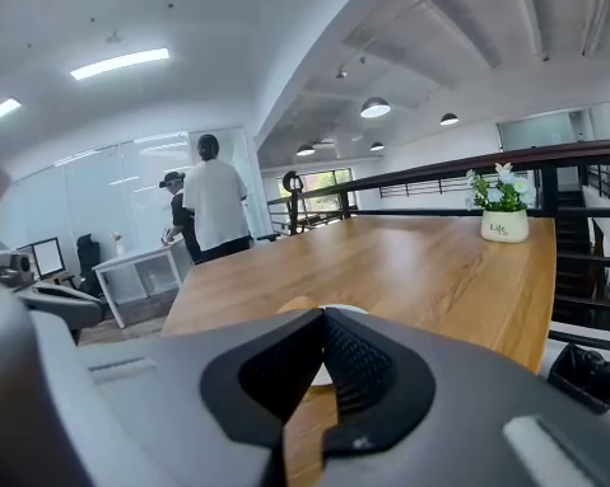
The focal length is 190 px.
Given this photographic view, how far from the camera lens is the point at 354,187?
4.219 ft

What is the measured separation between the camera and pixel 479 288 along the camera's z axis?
0.836 ft

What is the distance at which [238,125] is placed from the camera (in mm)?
2897

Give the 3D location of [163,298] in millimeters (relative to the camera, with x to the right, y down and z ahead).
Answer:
(-2088, 861, 2550)

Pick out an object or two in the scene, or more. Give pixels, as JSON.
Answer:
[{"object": "plate", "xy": [341, 308]}]

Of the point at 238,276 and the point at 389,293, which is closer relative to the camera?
the point at 389,293

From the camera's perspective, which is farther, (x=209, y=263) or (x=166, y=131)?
(x=166, y=131)

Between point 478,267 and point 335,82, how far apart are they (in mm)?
4695

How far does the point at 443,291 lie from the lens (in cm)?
28.7

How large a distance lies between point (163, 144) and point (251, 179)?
162.2 cm

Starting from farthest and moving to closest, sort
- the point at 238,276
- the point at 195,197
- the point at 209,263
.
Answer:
the point at 195,197 → the point at 209,263 → the point at 238,276

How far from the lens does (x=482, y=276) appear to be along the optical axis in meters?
0.278

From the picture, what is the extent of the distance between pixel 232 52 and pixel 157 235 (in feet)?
10.459

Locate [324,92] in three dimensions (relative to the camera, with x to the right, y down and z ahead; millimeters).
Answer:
(393, -3566, 3673)

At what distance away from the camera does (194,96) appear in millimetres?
2472

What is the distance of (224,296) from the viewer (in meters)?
0.494

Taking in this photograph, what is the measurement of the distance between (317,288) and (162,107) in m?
3.841

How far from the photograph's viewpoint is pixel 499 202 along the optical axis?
314mm
